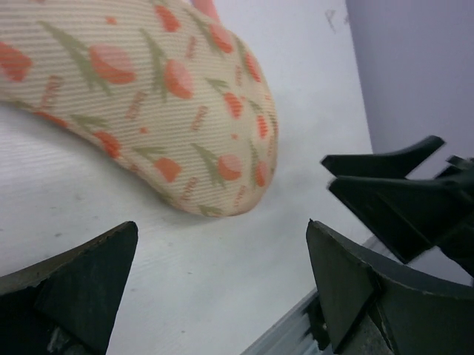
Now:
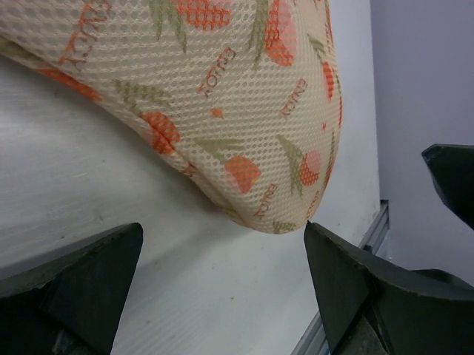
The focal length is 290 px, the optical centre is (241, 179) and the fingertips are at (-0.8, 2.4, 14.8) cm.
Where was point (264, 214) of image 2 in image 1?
[188, 198]
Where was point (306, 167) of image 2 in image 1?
[225, 166]
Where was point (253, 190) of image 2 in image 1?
[177, 180]
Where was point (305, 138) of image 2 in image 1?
[216, 145]
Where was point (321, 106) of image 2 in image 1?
[228, 123]
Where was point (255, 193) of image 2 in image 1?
[178, 182]
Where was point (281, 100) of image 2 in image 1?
[189, 120]
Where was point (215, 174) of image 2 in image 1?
[148, 170]
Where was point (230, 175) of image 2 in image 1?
[158, 170]
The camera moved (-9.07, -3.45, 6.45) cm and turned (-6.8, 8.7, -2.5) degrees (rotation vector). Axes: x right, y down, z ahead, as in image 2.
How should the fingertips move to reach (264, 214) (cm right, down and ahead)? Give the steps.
Match in image 1: (188, 198)
Lens distortion: small
Without the rotation = (188, 198) rotated by (6.8, -8.7, 2.5) degrees = (141, 160)
Disparity in x = 141 − 264 = -123 px
Pixels from centre = 141 − 241 = -100 px
Depth = (focal length × move right − pixels from centre × move ahead) ÷ disparity = (290 × (-9.07) − (-100) × 6.45) ÷ (-123) = (-2630.3 − (-645)) ÷ (-123) = -1985.3 ÷ (-123) = 16.1 cm
Right of the camera = (x − centre x) × depth ÷ focal length = (264 − 241) × 16.1 ÷ 290 = 1.3 cm
Down from the camera = (y − centre y) × depth ÷ focal length = (214 − 179) × 16.1 ÷ 290 = 1.9 cm
From the fingertips = (right, down, depth) − fingertips = (1.3, 1.9, 16.1) − (-0.8, 2.4, 14.8) = (2.1, -0.5, 1.3) cm
Would closing now pinch that exact spot? maybe
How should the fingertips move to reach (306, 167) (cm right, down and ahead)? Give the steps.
Match in image 1: (225, 166)
Lens distortion: small
Without the rotation = (225, 166) rotated by (6.8, -8.7, 2.5) degrees = (181, 129)
Disparity in x = 181 − 306 = -125 px
Pixels from centre = 181 − 241 = -60 px
Depth = (focal length × move right − pixels from centre × move ahead) ÷ disparity = (290 × (-9.07) − (-60) × 6.45) ÷ (-125) = (-2630.3 − (-387)) ÷ (-125) = -2243.3 ÷ (-125) = 17.9 cm
Right of the camera = (x − centre x) × depth ÷ focal length = (306 − 241) × 17.9 ÷ 290 = 4.0 cm
Down from the camera = (y − centre y) × depth ÷ focal length = (167 − 179) × 17.9 ÷ 290 = -0.7 cm
From the fingertips = (right, down, depth) − fingertips = (4.0, -0.7, 17.9) − (-0.8, 2.4, 14.8) = (4.8, -3.1, 3.1) cm
Would closing now pinch that exact spot? no
